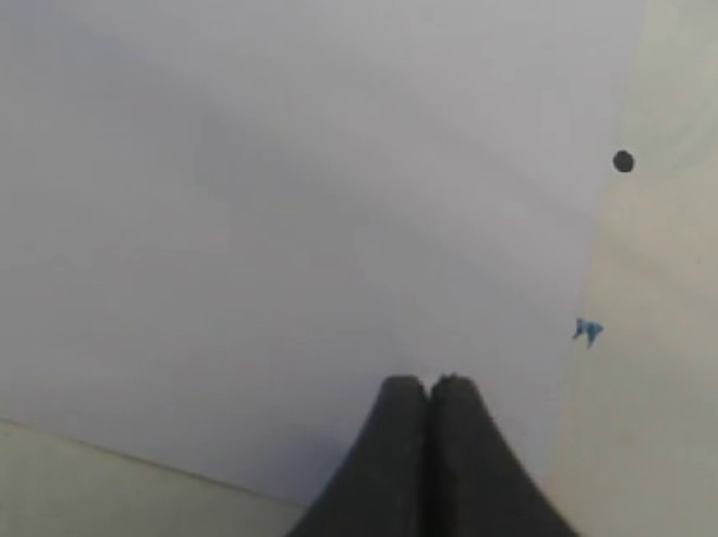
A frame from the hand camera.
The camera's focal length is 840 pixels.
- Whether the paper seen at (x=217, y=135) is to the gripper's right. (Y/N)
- N.
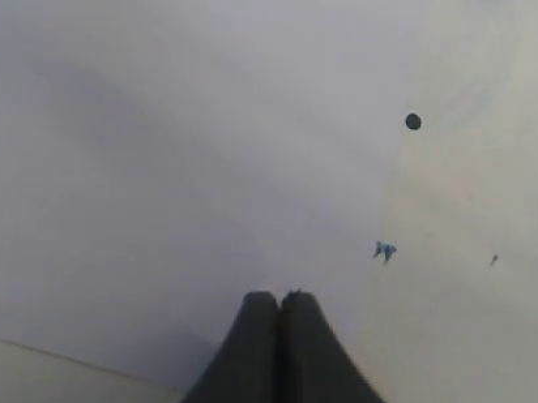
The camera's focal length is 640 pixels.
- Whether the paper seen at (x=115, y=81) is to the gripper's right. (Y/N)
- N.
